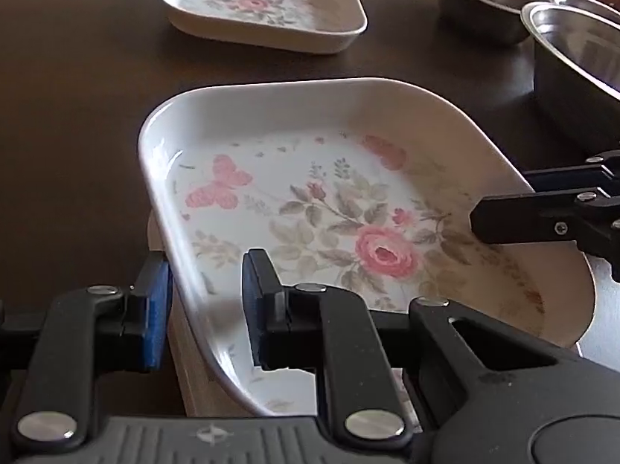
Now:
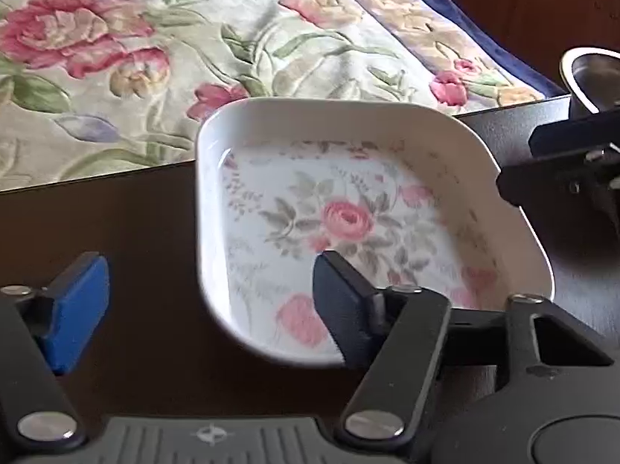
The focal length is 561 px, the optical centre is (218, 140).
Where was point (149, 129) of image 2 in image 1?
hidden
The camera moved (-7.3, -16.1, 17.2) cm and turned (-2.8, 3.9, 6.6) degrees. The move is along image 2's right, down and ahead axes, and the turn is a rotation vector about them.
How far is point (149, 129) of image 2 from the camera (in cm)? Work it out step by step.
In image 1: hidden, so can't triangulate
Depth ≈ 71.8 cm
